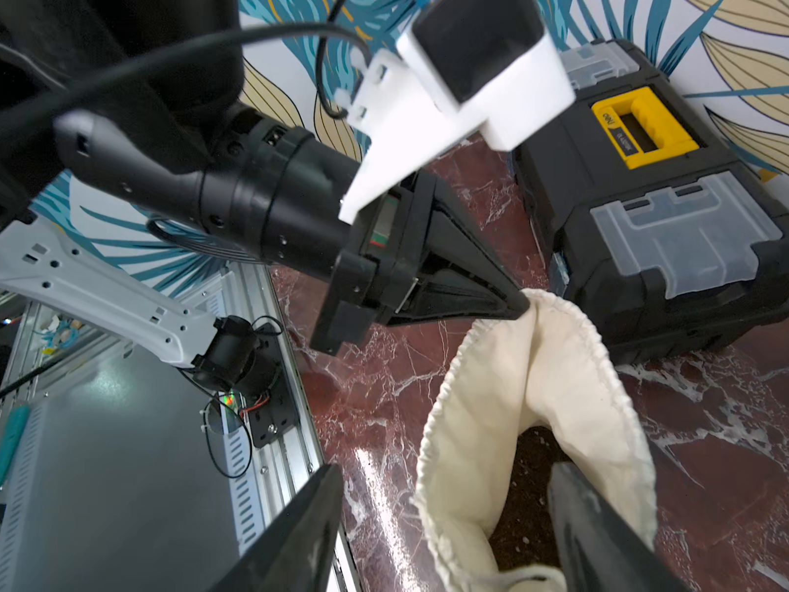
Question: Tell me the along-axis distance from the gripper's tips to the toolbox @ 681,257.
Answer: 8 in

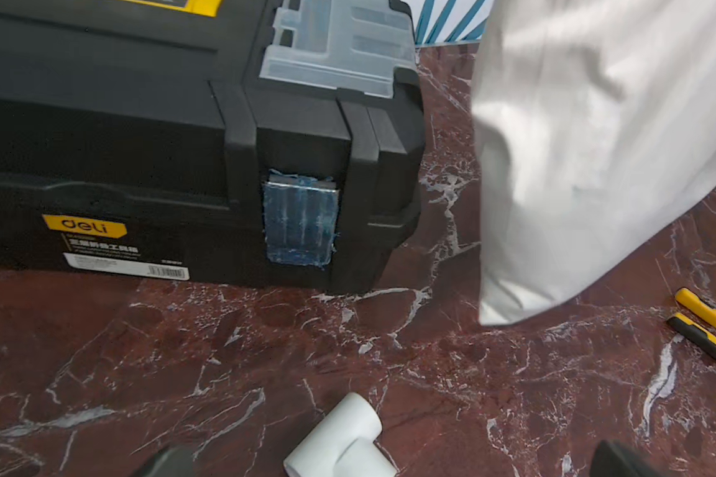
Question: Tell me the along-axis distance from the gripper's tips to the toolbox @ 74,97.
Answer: 6 in

